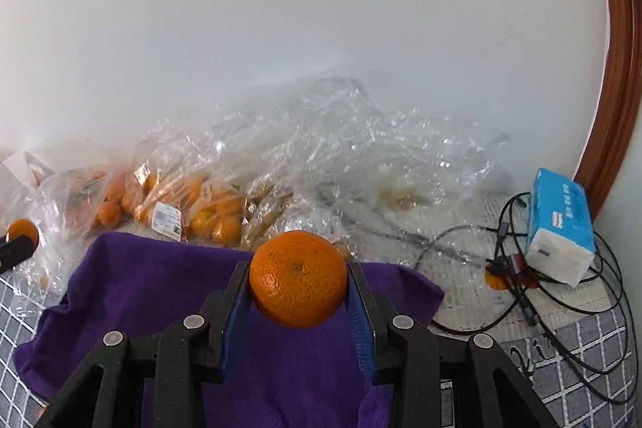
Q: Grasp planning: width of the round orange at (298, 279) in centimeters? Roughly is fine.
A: 4 centimetres.
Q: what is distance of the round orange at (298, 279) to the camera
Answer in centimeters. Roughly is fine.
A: 10 centimetres.
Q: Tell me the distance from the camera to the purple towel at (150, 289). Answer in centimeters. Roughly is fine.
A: 25 centimetres.
